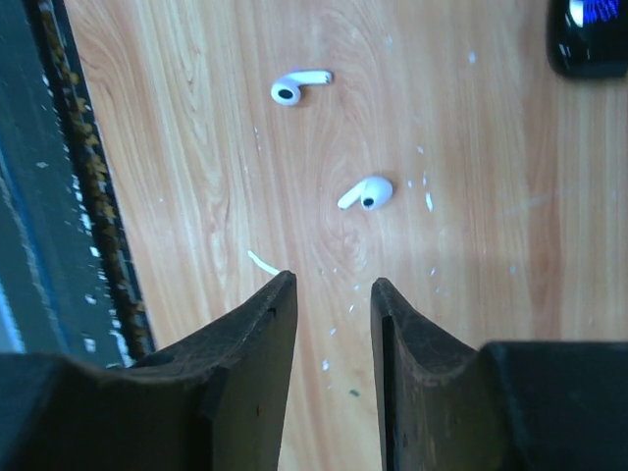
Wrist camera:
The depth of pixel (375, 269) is 236 mm.
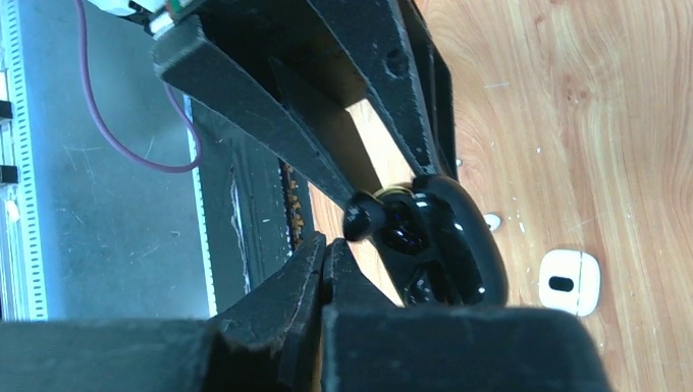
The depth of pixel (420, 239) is 147 mm.
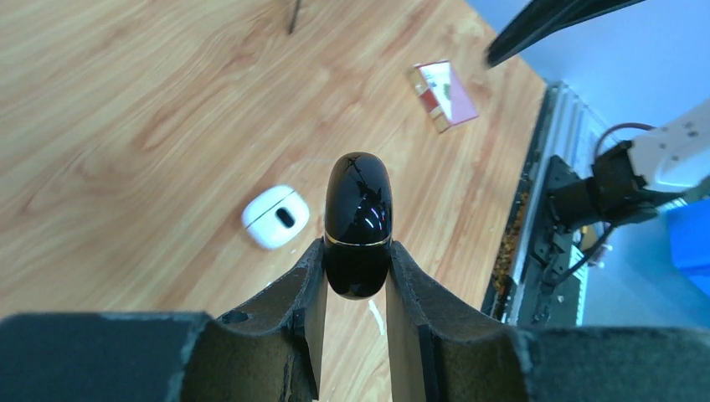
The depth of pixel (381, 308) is 345 mm.
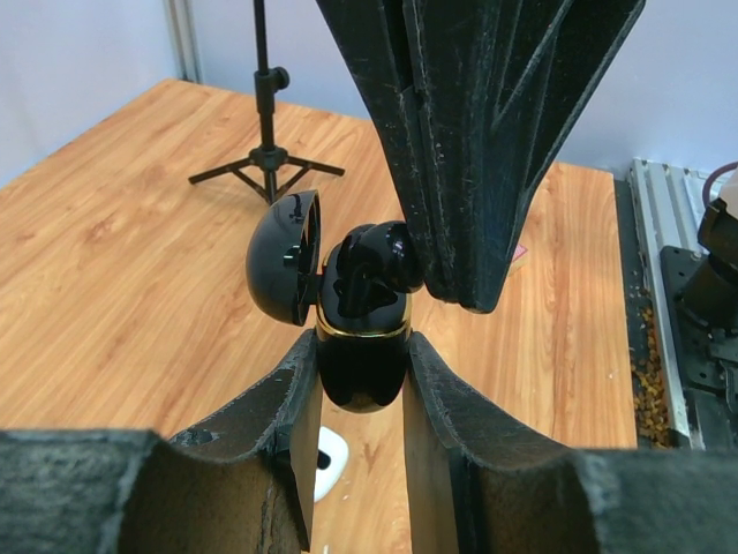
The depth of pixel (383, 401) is 118 mm.
